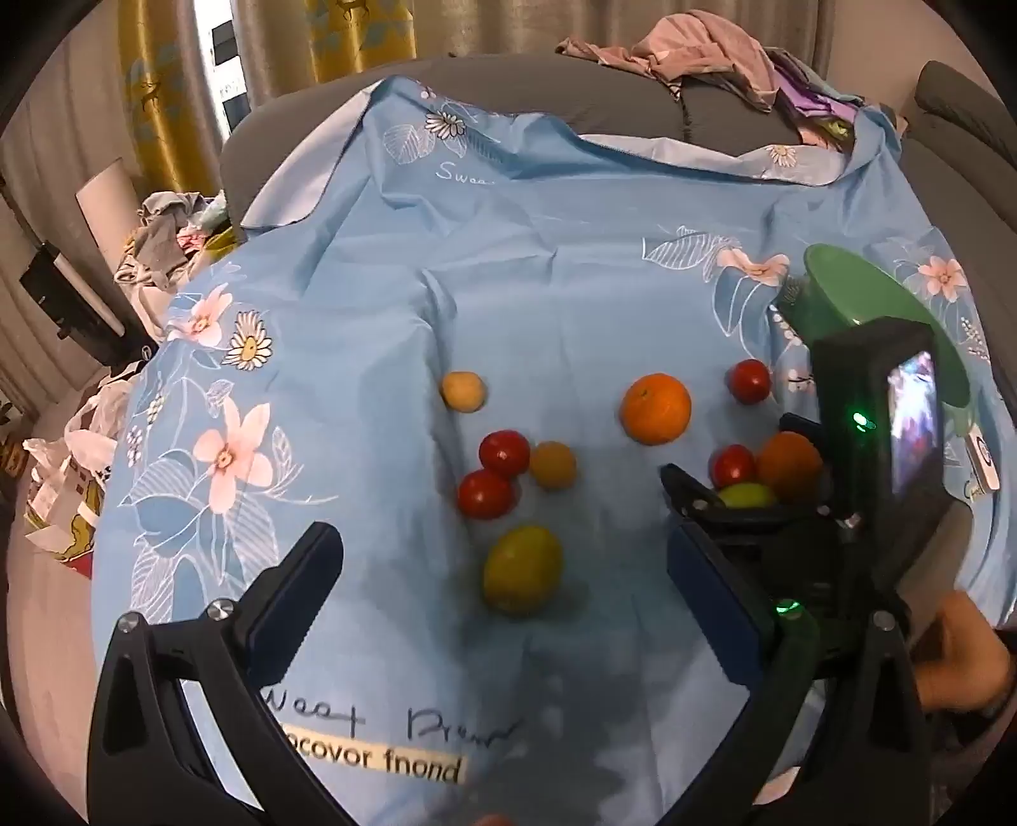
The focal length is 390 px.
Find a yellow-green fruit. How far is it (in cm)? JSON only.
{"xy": [524, 563], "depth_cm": 15.9}
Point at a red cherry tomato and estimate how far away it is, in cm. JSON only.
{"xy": [503, 448], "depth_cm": 20.8}
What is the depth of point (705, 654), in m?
0.137
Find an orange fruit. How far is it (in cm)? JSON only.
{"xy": [655, 414], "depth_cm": 21.4}
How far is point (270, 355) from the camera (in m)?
0.280
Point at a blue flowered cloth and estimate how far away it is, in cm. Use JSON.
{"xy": [446, 236], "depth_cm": 35.1}
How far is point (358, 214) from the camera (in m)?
0.411
